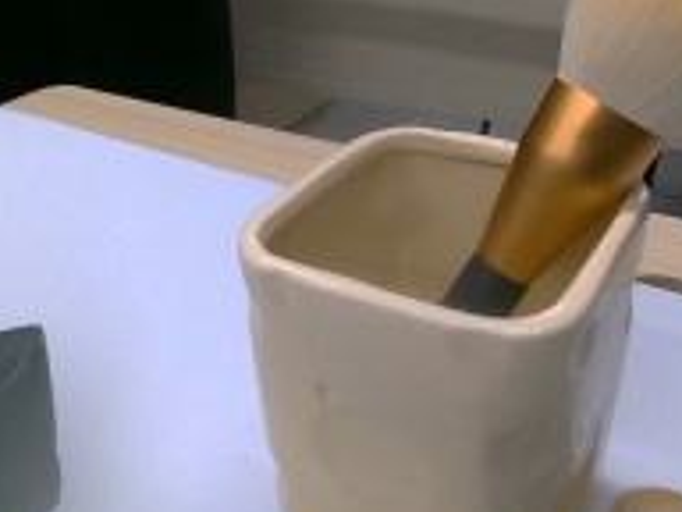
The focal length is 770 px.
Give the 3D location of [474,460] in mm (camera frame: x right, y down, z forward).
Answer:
(28, 43, 161)

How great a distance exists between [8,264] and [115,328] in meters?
0.090

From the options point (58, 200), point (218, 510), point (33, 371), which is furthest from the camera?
point (58, 200)

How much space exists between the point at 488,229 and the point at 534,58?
135.2 cm

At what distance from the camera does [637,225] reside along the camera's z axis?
178 millimetres

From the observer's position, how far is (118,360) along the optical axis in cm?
31.7

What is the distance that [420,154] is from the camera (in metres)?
0.222

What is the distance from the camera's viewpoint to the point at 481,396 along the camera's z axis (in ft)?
0.498

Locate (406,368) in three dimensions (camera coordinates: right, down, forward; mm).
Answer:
(14, 23, 157)

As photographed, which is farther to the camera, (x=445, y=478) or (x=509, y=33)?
(x=509, y=33)

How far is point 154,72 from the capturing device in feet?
4.683

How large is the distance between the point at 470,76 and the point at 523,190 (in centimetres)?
140.9

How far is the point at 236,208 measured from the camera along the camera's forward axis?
422 mm

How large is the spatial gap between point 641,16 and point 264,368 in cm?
11.3

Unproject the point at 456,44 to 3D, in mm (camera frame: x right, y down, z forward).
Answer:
(224, -407, 1520)

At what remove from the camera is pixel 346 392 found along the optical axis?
0.171m

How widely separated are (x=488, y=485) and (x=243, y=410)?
141 millimetres

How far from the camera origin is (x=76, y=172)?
0.473m

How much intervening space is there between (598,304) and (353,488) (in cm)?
7.5

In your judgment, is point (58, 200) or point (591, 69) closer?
point (591, 69)

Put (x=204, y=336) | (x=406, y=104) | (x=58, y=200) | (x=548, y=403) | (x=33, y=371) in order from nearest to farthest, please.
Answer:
1. (x=33, y=371)
2. (x=548, y=403)
3. (x=204, y=336)
4. (x=58, y=200)
5. (x=406, y=104)

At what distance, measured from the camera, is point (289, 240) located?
0.194 metres

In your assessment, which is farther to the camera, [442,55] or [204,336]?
[442,55]
